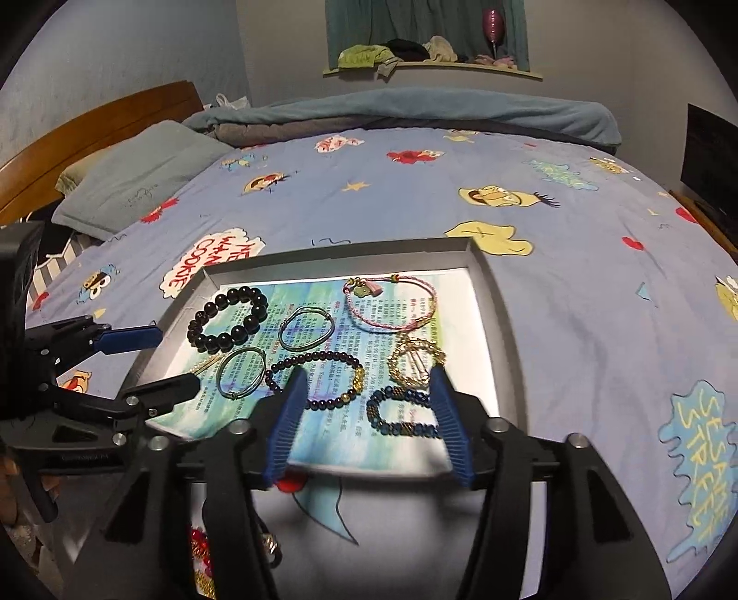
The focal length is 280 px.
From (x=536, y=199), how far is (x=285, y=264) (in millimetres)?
374

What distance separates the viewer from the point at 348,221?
0.370 metres

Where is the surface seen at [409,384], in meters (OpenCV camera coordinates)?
(0.029, 0.054, 0.181)

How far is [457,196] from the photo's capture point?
0.388 meters

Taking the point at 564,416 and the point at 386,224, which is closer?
the point at 564,416

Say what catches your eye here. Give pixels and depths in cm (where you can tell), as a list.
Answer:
- purple bead bracelet (316, 381)
- black bead bracelet (229, 319)
- folded blanket (416, 110): 82.2 cm
- grey tray (501, 323): 17.1 cm
- pink cord bracelet (392, 299)
- gold chain bracelet (416, 359)

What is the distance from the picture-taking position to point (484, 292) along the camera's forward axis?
20.7 centimetres

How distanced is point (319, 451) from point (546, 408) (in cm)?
14.6

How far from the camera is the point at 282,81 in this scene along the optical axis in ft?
5.447

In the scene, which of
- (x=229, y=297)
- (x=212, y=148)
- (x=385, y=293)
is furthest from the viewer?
(x=212, y=148)

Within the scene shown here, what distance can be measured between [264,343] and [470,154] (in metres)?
0.603

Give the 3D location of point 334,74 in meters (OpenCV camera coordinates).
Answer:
(-0.232, -1.694, 1.594)

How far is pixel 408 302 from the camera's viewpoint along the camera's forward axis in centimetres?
23.6

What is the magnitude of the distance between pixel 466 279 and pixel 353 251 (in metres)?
0.106

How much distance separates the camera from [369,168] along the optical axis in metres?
0.537

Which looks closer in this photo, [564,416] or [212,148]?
[564,416]

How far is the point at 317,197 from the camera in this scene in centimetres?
45.6

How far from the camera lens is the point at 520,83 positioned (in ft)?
4.397
